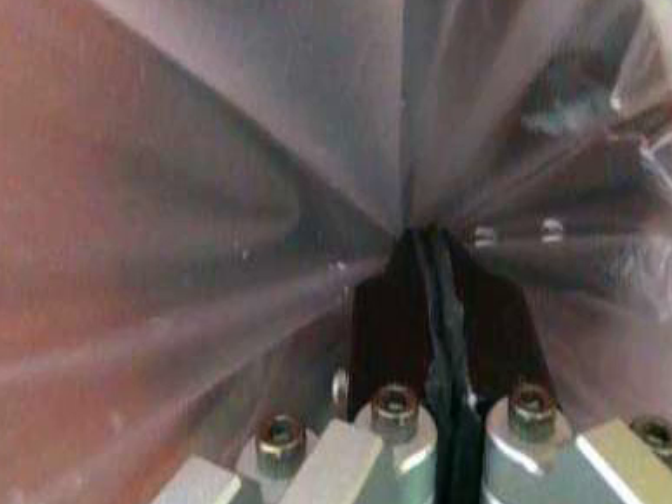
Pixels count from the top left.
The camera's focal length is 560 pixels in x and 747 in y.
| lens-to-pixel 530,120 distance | 142 millimetres |
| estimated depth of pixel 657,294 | 152 millimetres |
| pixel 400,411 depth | 87 millimetres |
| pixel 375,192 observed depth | 147 millimetres |
